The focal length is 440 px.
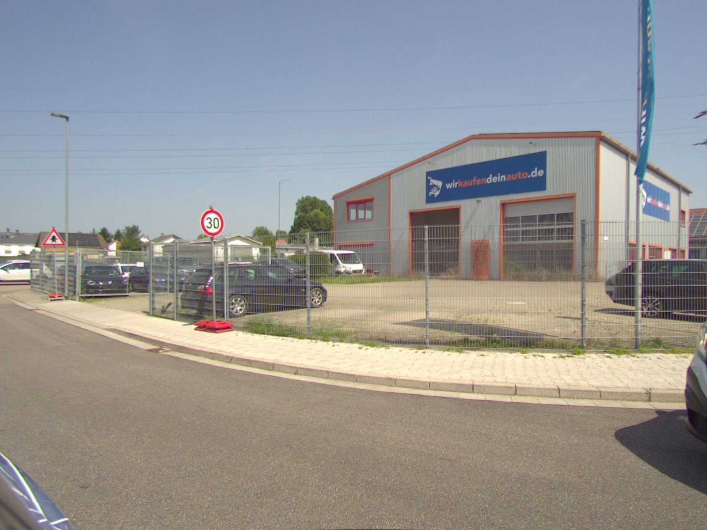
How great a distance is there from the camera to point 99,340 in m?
9.68

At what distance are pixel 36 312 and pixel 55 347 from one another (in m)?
8.85

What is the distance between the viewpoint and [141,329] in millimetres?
10539

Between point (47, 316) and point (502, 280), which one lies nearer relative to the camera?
point (502, 280)

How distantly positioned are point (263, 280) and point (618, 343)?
685 centimetres

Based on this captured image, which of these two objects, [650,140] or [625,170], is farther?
[625,170]

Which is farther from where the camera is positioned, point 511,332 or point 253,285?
point 253,285

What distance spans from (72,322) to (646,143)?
47.6ft

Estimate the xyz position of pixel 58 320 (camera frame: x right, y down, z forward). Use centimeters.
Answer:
(-874, 160, 1347)

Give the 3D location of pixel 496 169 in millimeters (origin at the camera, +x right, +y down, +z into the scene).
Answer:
(8254, -5365, 25048)

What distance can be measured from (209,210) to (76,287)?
1259 cm

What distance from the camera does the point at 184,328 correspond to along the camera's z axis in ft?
34.7

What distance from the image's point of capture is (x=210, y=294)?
38.2 feet

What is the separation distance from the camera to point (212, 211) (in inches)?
389

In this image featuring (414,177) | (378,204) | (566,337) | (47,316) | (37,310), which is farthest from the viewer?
(378,204)

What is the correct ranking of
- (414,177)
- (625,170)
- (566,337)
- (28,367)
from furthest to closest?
(414,177), (625,170), (566,337), (28,367)

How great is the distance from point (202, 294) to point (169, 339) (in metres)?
1.67

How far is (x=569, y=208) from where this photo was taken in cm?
2227

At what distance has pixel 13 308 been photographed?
55.4ft

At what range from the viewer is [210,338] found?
9.24m

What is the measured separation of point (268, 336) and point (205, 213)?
2985 millimetres

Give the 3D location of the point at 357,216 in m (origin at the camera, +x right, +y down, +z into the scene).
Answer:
(0.32, -3.59, 33.76)

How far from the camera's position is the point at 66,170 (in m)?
19.1
